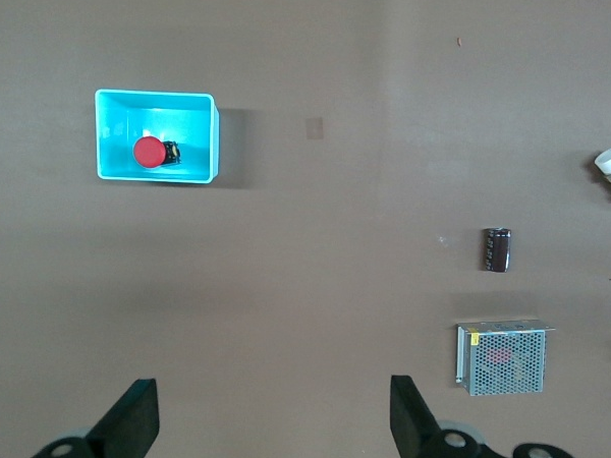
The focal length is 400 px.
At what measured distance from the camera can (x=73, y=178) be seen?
558 mm

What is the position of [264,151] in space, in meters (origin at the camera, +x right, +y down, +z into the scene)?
(-0.058, -0.110, 0.561)

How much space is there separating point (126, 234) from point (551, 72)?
2.119 feet

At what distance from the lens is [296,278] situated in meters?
0.59

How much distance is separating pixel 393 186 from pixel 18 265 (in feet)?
1.84

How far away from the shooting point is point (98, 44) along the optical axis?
0.54 metres

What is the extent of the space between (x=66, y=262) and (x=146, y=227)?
0.430ft

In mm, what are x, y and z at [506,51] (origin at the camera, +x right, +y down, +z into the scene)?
(278, -246, 550)

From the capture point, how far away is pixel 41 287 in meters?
0.58

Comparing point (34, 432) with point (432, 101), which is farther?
point (34, 432)

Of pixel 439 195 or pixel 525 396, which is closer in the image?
pixel 439 195

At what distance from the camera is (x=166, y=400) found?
0.61 metres

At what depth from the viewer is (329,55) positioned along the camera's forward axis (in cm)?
54.5

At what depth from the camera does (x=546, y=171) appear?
57.4cm

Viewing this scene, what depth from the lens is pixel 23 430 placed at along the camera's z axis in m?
0.61

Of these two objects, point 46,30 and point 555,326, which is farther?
point 555,326

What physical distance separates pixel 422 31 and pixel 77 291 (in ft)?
2.03

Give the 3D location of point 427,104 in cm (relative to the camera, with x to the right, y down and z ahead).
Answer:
(17.1, -17.5, 55.7)

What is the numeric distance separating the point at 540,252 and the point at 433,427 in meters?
0.57

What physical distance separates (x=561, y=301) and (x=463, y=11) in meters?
0.45

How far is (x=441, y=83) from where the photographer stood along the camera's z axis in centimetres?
55.4
